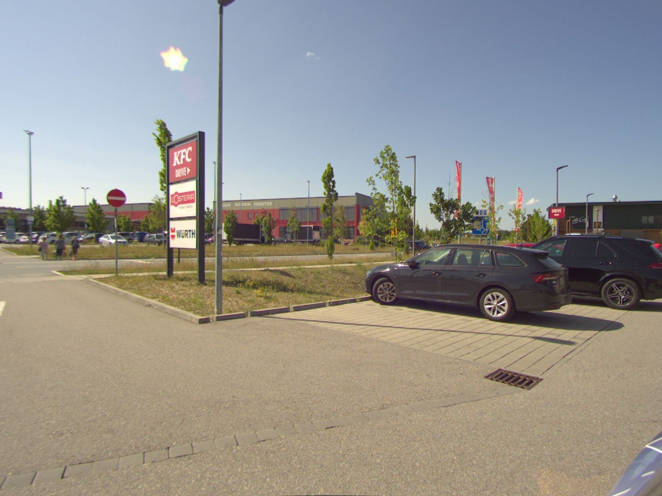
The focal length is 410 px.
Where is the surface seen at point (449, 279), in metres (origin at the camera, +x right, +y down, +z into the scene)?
(2.52, 0.64, 8.72)

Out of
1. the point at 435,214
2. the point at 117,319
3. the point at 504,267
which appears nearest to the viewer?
the point at 117,319

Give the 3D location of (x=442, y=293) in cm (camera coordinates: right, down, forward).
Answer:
(238, 93, 882)

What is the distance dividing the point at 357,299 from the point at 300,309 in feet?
6.29

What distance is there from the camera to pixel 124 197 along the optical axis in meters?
13.9

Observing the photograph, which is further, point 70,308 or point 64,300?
point 64,300

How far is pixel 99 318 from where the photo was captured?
24.2ft

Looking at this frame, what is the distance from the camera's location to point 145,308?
8414 millimetres

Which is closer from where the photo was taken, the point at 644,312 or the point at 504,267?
the point at 504,267

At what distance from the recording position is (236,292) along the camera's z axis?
10.9m

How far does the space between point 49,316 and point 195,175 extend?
5.96 meters

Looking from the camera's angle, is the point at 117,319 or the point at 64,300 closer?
the point at 117,319

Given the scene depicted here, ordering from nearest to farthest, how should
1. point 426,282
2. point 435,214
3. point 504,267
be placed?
1. point 504,267
2. point 426,282
3. point 435,214

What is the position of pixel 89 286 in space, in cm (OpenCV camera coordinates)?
(-700, 107, 1190)

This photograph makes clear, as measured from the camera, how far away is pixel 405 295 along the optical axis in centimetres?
944

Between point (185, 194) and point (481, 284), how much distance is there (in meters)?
9.17

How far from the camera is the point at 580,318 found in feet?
27.7

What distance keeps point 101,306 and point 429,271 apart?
6.98 m

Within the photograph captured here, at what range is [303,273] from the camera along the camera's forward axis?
18778 mm

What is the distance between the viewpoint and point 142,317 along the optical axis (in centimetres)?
757

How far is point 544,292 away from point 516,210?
28.6m

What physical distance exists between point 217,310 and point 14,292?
6211 mm

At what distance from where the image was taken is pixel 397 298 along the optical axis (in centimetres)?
976
